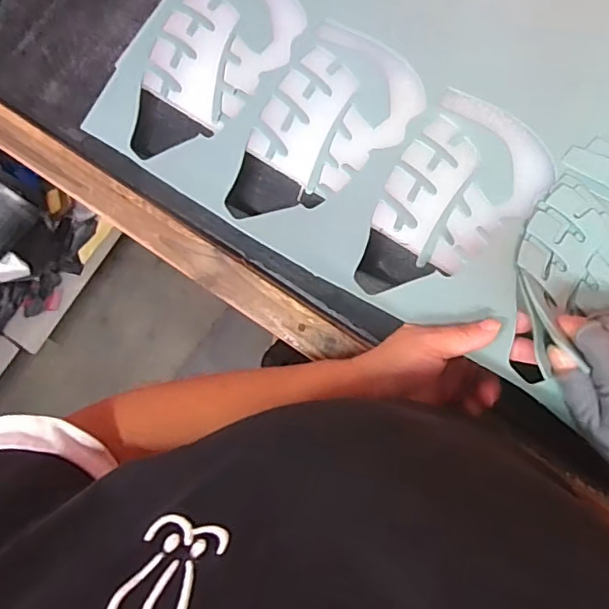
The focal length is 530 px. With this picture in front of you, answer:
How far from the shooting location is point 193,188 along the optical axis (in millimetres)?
456

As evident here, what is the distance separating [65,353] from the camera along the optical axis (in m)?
1.468

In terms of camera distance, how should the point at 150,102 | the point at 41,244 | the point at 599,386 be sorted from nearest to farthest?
the point at 599,386 → the point at 150,102 → the point at 41,244

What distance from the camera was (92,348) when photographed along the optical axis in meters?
1.483

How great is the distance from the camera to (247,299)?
1.494 ft

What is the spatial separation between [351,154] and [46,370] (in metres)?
1.249

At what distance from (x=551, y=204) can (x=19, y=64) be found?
0.511 metres

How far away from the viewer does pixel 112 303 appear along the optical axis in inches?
57.96

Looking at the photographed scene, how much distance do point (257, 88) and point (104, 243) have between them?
0.961 meters

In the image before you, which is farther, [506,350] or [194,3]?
[194,3]

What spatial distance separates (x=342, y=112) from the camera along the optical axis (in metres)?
0.442

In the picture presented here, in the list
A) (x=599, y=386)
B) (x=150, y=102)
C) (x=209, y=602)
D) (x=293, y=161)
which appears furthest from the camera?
(x=150, y=102)

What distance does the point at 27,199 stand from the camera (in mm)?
1266

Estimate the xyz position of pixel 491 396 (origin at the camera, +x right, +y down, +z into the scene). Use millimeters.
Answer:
(133, 63, 374)

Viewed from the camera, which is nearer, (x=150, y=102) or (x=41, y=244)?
(x=150, y=102)

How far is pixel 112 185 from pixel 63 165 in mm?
47

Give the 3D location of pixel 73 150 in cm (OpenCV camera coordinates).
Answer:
(-20.5, -14.3, 49.9)

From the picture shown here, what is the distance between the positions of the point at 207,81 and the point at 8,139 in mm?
192

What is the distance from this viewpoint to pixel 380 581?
0.210 m

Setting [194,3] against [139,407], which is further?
[194,3]

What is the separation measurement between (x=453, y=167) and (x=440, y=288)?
109 mm

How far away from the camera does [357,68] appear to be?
1.449ft

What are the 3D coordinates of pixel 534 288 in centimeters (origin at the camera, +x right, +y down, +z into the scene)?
(17.1, -1.3, 37.8)
